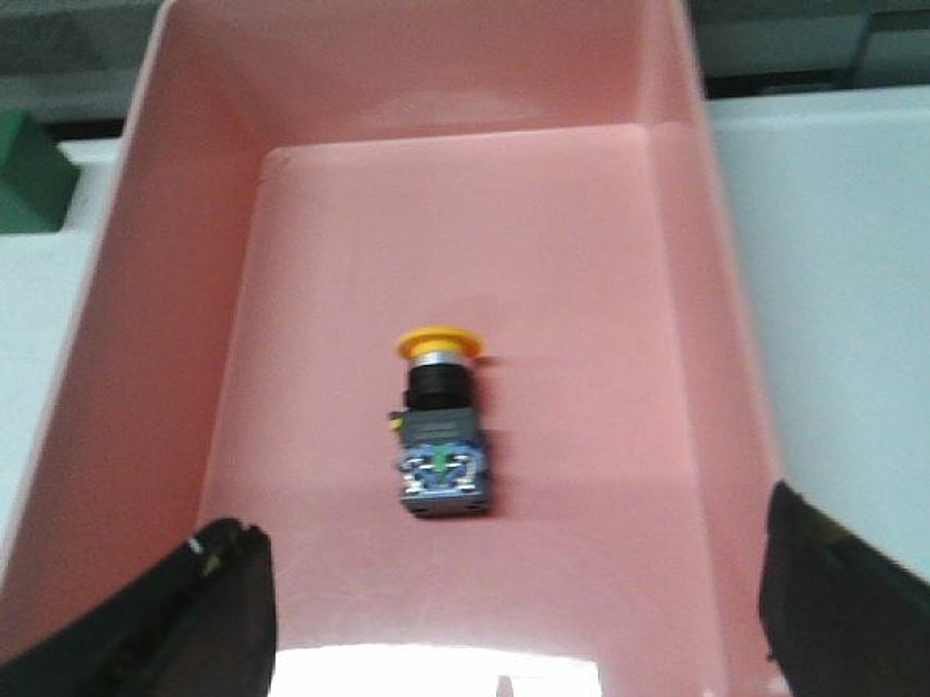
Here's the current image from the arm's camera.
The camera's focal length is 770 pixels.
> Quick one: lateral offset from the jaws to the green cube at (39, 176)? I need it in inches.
Estimate: 10.0 in left.
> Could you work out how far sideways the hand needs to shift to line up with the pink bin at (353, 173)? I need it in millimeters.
My estimate is 86 mm left.
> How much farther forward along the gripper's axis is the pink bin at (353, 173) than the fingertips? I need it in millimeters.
344 mm from the fingertips.
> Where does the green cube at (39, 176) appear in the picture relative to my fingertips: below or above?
The green cube at (39, 176) appears above the fingertips in the picture.
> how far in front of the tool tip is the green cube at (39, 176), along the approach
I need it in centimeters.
33.0 cm ahead.
